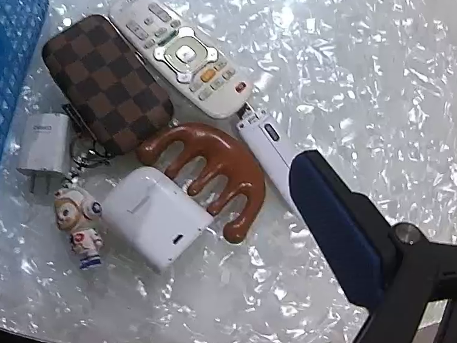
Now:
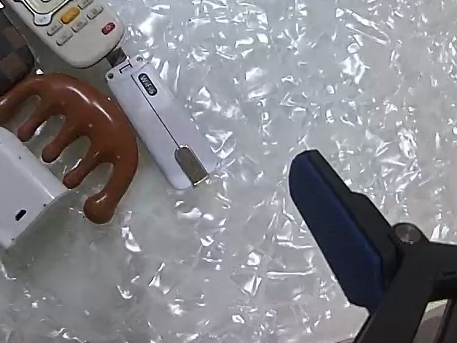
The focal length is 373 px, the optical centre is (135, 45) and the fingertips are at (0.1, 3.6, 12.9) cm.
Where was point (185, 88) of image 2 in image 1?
[296, 135]
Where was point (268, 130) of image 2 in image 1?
[357, 166]
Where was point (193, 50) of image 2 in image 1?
[300, 104]
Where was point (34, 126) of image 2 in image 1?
[179, 166]
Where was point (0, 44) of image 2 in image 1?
[147, 97]
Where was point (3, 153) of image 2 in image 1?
[161, 190]
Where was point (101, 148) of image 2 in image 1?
[237, 184]
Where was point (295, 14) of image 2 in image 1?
[374, 74]
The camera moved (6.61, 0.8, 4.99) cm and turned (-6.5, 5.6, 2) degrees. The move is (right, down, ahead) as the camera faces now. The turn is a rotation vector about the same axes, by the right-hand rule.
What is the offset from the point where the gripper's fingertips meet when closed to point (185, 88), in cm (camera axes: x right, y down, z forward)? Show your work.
Match in image 1: (296, 135)
Lens distortion: too large to triangulate
Depth by eye ≈ 22.1 cm
Right of the camera = (x − centre x) × depth / focal length = (185 − 135) × 22.1 / 373 = 3.0 cm
Down from the camera = (y − centre y) × depth / focal length = (88 − 45) × 22.1 / 373 = 2.5 cm
From the fingertips = (right, down, depth) − fingertips = (3.0, 2.5, 22.1) − (0.1, 3.6, 12.9) = (2.9, -1.1, 9.2) cm
Would closing now pinch that exact spot? no
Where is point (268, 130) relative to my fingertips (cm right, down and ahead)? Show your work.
Match in image 1: (357, 166)
Lens distortion: too large to triangulate
Depth by eye ≈ 20.4 cm
Right of the camera ≈ 7.8 cm
Down from the camera ≈ 4.9 cm
From the fingertips = (right, down, depth) − fingertips = (7.8, 4.9, 20.4) − (0.1, 3.6, 12.9) = (7.7, 1.3, 7.5) cm
Would closing now pinch that exact spot? no
